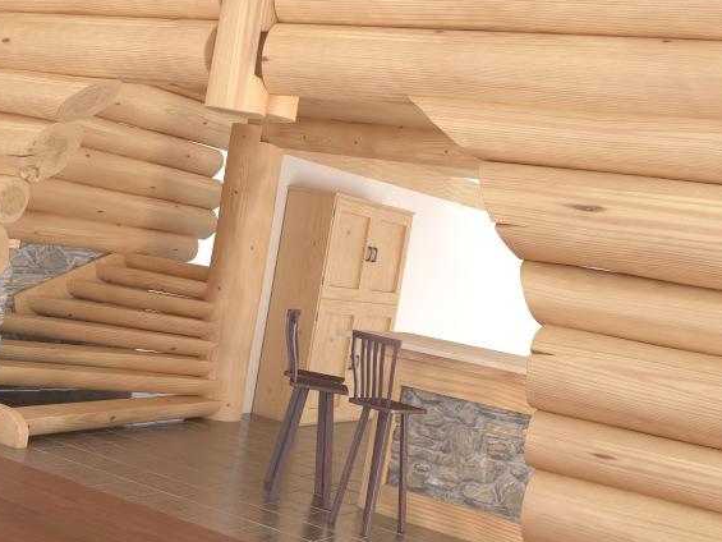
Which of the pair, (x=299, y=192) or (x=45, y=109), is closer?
(x=45, y=109)

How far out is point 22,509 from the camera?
21.8ft

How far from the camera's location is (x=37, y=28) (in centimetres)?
796

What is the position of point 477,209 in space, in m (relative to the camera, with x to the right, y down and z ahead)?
(1.63, -0.87, 16.13)

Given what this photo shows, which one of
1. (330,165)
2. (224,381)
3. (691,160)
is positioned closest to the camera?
(691,160)

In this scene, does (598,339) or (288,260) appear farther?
(288,260)

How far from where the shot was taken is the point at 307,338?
37.9 feet

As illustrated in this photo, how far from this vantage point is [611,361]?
19.2 ft

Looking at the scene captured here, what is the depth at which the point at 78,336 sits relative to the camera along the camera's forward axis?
10.4 meters

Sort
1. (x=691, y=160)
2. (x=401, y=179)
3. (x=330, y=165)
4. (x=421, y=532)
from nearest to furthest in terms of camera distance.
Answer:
(x=691, y=160) < (x=421, y=532) < (x=330, y=165) < (x=401, y=179)

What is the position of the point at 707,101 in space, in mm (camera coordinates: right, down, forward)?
(1706, -839, 5756)

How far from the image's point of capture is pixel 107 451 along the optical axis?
341 inches

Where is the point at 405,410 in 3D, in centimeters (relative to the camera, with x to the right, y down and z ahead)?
(29, 93, 763)

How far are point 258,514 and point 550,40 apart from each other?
11.9 feet

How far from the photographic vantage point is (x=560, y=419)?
19.8ft

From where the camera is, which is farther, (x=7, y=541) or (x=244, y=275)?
(x=244, y=275)

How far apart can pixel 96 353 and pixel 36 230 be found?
1319 mm

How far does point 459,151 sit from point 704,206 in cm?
447

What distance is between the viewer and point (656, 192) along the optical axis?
5.81 meters

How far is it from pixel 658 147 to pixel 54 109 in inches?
166

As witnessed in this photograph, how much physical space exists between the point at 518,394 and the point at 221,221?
429 centimetres

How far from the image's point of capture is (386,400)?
7939 millimetres

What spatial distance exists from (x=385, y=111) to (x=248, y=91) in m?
2.63
